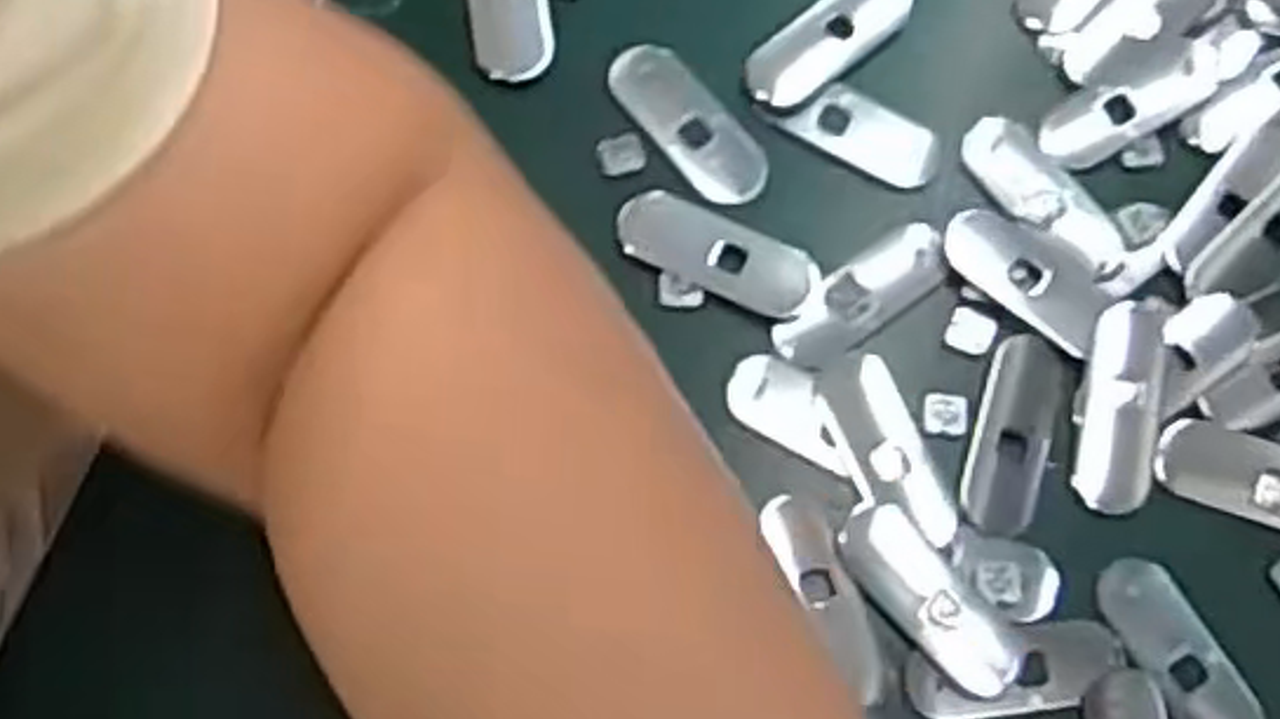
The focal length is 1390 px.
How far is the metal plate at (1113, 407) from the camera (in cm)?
33.3
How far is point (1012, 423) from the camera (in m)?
0.33
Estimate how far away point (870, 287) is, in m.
0.34
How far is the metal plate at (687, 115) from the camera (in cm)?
35.5
